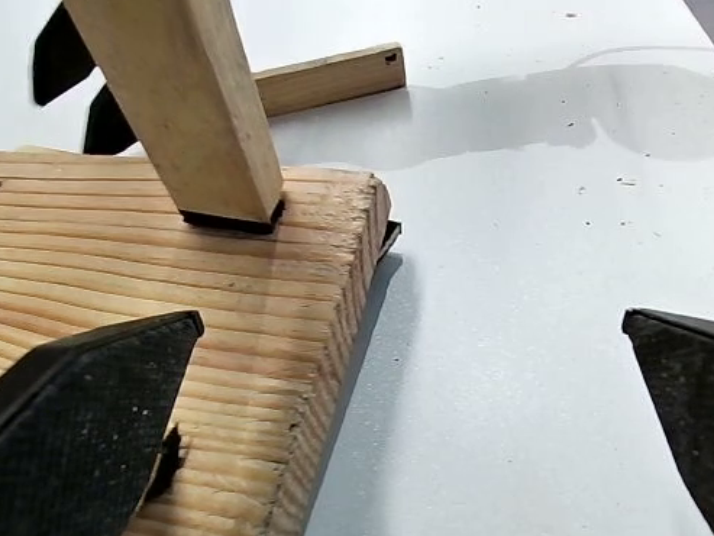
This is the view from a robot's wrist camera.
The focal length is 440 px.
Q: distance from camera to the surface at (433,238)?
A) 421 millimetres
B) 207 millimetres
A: B)
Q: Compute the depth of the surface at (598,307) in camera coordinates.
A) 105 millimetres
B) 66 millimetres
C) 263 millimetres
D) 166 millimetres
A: D)
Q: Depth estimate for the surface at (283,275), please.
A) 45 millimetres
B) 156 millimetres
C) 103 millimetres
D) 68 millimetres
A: B)
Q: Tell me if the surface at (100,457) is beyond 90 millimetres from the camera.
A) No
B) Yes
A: A)
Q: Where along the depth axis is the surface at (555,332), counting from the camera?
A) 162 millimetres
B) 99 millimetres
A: A)
